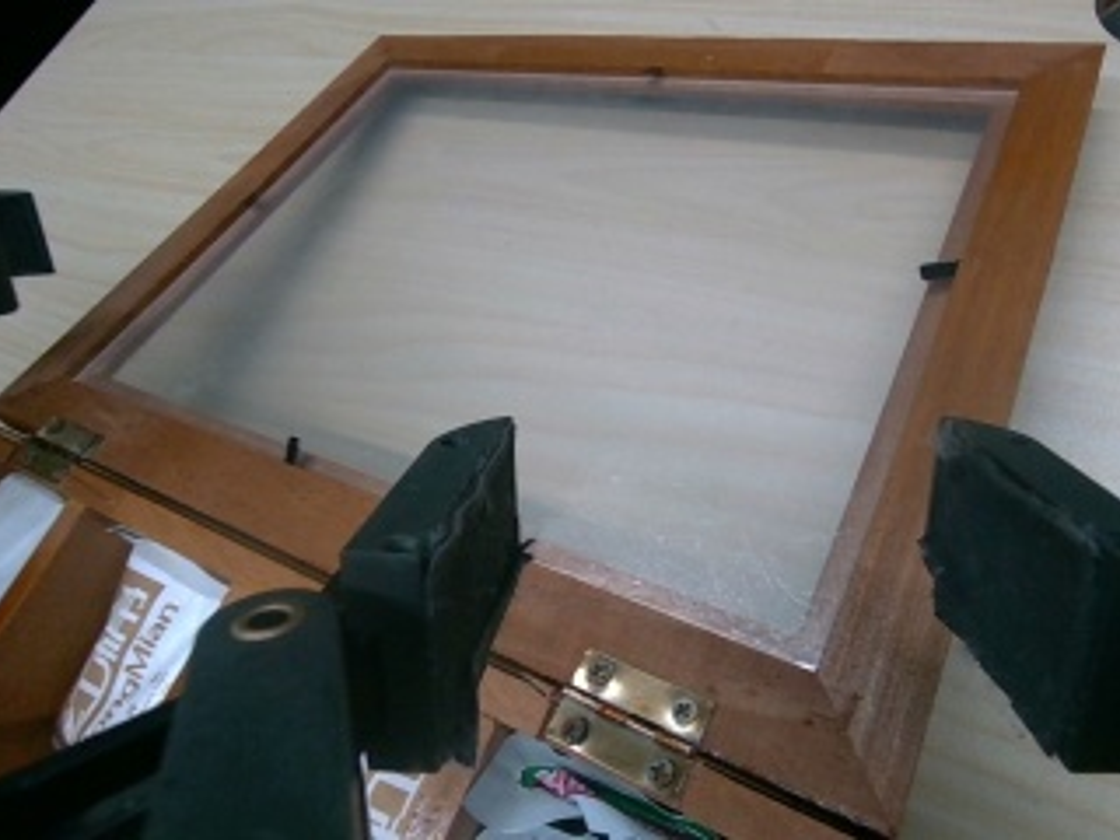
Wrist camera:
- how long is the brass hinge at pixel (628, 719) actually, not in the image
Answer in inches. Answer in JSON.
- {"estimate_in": 1.0}
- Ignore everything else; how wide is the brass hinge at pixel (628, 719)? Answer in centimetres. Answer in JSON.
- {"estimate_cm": 1.6}
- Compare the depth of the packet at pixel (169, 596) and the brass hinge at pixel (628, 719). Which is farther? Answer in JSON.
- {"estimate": "packet"}
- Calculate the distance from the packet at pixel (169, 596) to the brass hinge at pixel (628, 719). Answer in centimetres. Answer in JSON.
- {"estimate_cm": 12.6}
